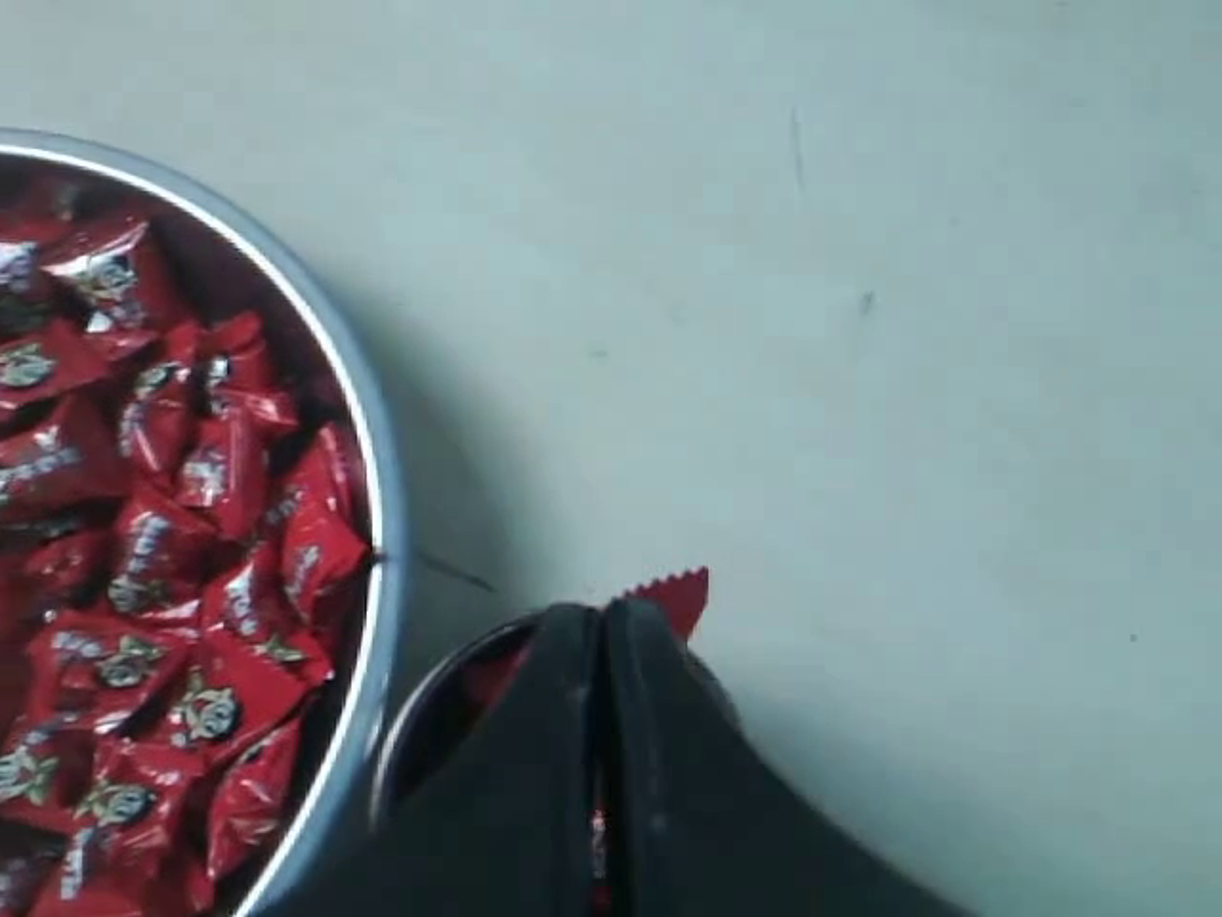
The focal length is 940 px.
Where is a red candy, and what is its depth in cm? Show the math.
Position in the image: (58, 467)
Edges: (46, 422), (66, 505)
Span in the image = sqrt((66 - 46)^2 + (505 - 422)^2) = 85 px
Actual span ≈ 2.1 cm
Depth = focal length * actual span / span in the image = 940 * 2.1 / 85 = 23.2 cm
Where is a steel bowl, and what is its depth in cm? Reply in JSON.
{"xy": [231, 262], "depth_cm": 23.9}
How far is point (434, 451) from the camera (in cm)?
26.0
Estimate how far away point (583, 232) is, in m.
0.286
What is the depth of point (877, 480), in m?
0.266
